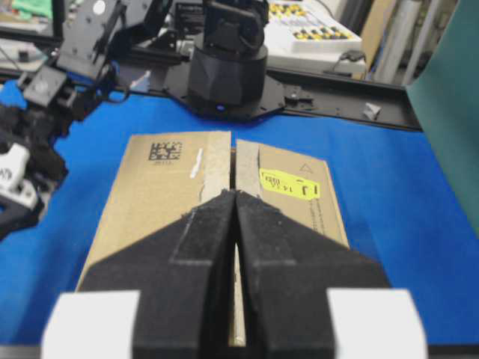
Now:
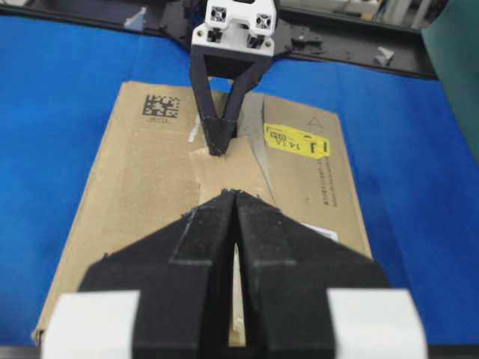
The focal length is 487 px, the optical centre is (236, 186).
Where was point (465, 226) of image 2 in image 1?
[453, 265]
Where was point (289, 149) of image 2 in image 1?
[282, 191]
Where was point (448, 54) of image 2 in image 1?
[430, 108]
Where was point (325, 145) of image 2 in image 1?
[316, 188]
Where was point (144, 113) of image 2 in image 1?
[150, 158]
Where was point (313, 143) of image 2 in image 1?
[304, 187]
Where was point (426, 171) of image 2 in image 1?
[414, 215]
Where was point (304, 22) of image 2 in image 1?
[296, 82]
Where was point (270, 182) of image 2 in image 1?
hidden
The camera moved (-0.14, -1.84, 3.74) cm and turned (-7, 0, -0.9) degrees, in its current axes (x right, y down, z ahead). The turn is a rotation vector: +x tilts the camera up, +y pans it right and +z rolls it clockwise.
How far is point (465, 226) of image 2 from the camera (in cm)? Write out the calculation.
Same point in image 1: (453, 265)
Lens distortion: small
Without the rotation = (453, 265) rotated by (7, 0, 0.9) degrees = (449, 208)
Disparity in y = 208 - 226 = -18 px
Pixels from centre = 208 - 186 = 22 px
Depth = (focal length × move down - pixels from centre × move ahead) / disparity = (487 × (-1.84) - 22 × 3.74) / (-18) = (-896.08 - 82.28) / (-18) = -978.36 / (-18) = 54.4 cm
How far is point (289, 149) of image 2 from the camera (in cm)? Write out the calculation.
Same point in image 1: (282, 191)
Lens distortion: small
Without the rotation = (282, 191) rotated by (7, 0, 0.9) degrees = (283, 132)
Disparity in y = 132 - 149 = -17 px
Pixels from centre = 132 - 186 = -54 px
Depth = (focal length × move down - pixels from centre × move ahead) / disparity = (487 × (-1.84) - (-54) × 3.74) / (-17) = (-896.08 - (-201.96)) / (-17) = -694.12 / (-17) = 40.8 cm
